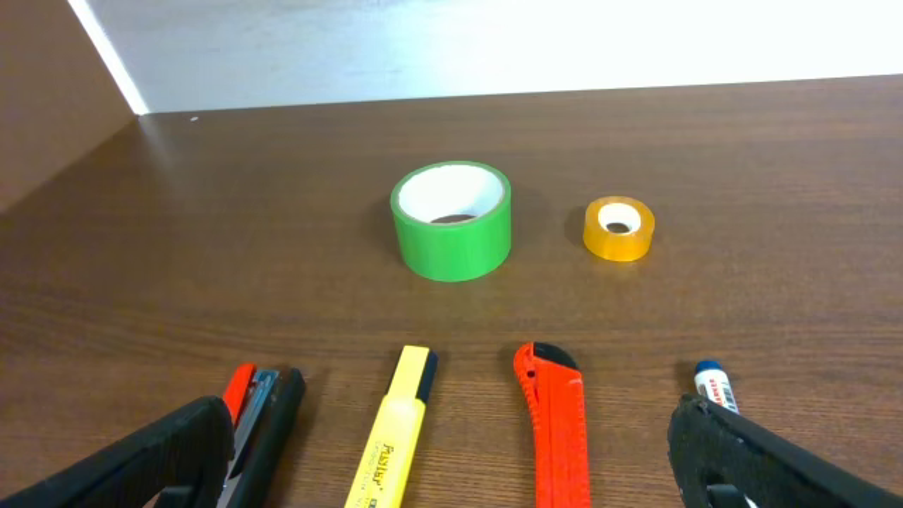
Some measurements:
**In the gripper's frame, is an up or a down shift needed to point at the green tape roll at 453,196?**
down

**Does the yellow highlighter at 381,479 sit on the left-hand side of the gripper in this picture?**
Yep.

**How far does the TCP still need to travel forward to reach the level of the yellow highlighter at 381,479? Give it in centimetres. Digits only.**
7.9

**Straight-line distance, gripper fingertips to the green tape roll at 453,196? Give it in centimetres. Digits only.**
30.1

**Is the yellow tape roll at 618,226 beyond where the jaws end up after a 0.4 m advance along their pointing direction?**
Nope.

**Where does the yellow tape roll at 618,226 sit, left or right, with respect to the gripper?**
right

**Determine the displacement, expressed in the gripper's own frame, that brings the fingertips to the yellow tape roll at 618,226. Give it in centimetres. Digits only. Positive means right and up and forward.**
(12.9, -6.5, 26.0)

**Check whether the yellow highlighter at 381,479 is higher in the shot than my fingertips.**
Nope.

